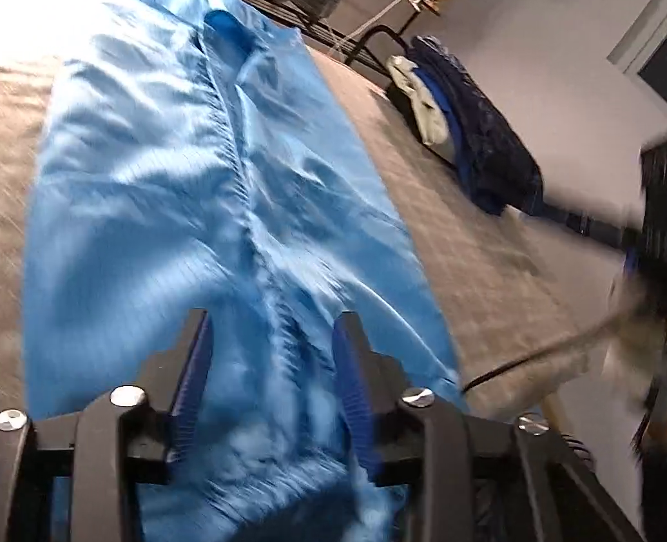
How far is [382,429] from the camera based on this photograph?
84mm

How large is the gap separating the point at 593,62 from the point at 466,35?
0.627 m

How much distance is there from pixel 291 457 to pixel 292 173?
0.705 ft

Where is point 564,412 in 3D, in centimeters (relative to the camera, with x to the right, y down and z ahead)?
(79.5, 49.2, 111.7)

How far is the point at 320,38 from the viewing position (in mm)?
1154

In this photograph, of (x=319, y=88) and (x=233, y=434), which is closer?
(x=233, y=434)

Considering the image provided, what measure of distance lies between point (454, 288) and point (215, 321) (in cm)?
27.9

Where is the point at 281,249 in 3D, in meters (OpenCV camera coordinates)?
(-0.032, -0.013, 0.242)

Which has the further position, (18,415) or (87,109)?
(87,109)

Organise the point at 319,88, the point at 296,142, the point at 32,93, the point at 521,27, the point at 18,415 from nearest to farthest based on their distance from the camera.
the point at 18,415, the point at 32,93, the point at 296,142, the point at 319,88, the point at 521,27

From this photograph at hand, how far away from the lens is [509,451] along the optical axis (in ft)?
0.256

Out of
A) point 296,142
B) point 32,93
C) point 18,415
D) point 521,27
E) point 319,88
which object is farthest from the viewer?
point 521,27

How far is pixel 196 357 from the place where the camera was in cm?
10.1

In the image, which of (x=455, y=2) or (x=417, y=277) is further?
(x=455, y=2)

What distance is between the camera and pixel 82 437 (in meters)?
0.063

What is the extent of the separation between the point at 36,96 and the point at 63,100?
0.120 ft

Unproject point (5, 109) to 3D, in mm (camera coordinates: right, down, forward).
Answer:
(-223, -107, 185)

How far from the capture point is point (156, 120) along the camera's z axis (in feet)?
0.819

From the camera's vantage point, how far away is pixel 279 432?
172 millimetres

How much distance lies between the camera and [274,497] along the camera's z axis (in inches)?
5.89

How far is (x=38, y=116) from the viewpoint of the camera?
202mm

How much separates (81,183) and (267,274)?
0.387ft

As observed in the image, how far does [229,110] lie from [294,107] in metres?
0.099
